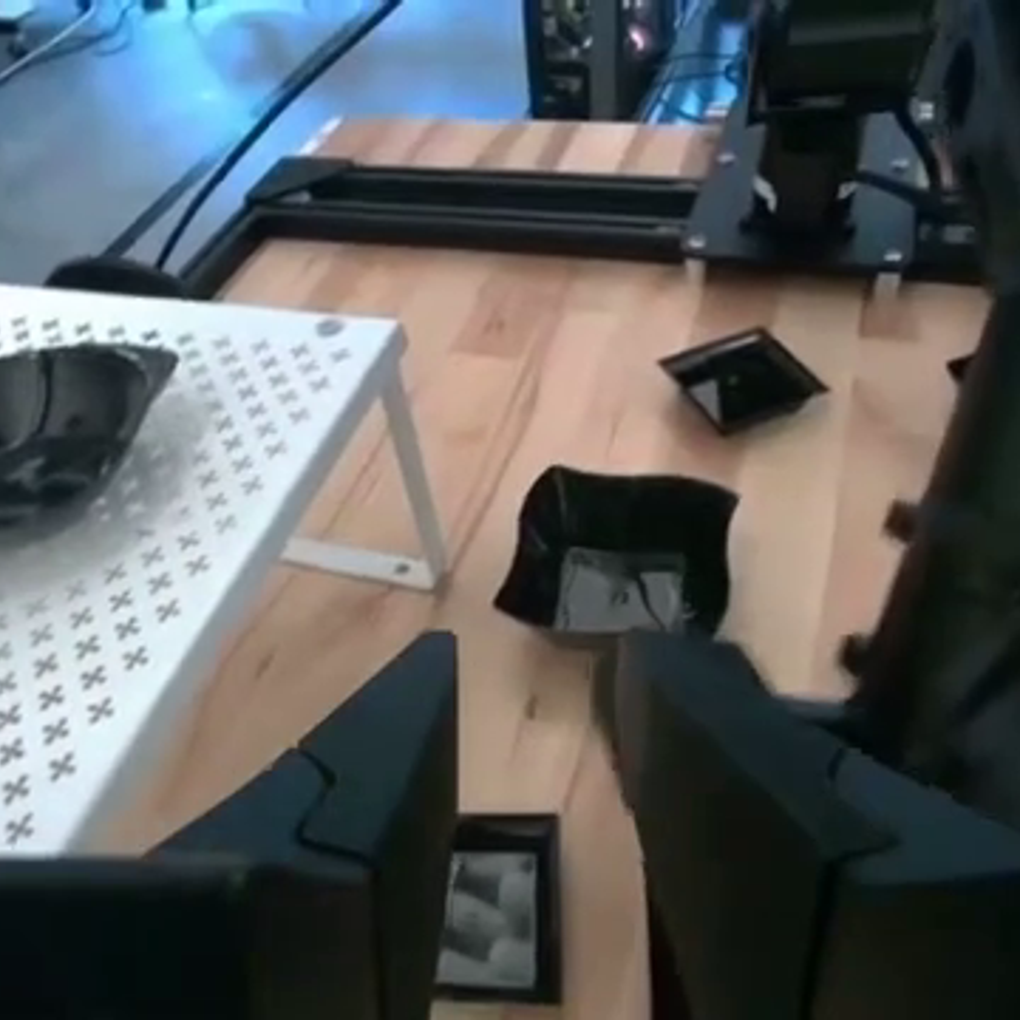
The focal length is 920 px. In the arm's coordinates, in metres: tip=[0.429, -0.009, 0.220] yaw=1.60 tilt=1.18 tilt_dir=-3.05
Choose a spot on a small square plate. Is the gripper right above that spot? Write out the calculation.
Small square plate: pixel (740, 372)
Spot straight below the gripper: (594, 973)
Offset right in the picture ≈ 0.105 m
Offset up in the picture ≈ 0.330 m
Picture right, in the arm's axes = (cos(yaw), sin(yaw)) = (cos(1.60), sin(1.60)) = (-0.029, 1.000)
Picture up, in the arm's axes = (-sin(yaw), cos(yaw)) = (-1.000, -0.029)
Move = offset right * picture right + offset up * picture up = 0.105 * (-0.029, 1.000) + 0.330 * (-1.000, -0.029) = (-0.333, 0.095) m
Target = tip + move = (0.429, -0.009) + (-0.333, 0.095) = (0.096, 0.086) m
Distance to move = sqrt((-0.333)^2 + 0.095^2) = 0.346 m
Lined up (within 0.02 m)? 0.346 >= 0.02, so no
